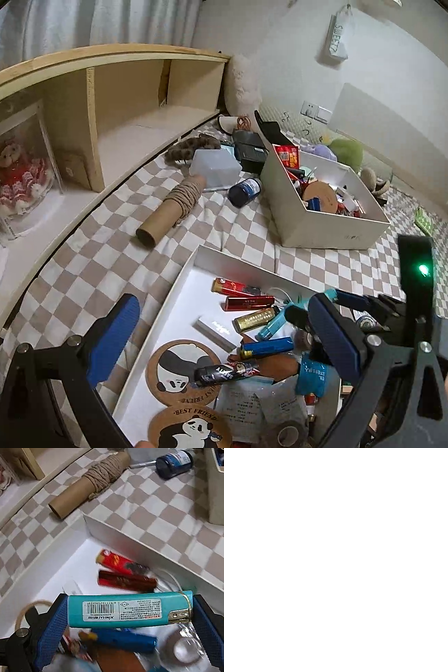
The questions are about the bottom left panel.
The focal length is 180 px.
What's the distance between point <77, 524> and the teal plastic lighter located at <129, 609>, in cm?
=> around 19.6 centimeters
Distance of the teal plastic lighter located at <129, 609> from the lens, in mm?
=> around 106 millimeters
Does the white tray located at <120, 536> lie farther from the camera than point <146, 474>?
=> no
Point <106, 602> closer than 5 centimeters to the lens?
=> no
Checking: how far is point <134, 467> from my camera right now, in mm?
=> around 368 millimeters
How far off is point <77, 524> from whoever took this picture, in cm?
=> around 27.0 centimeters
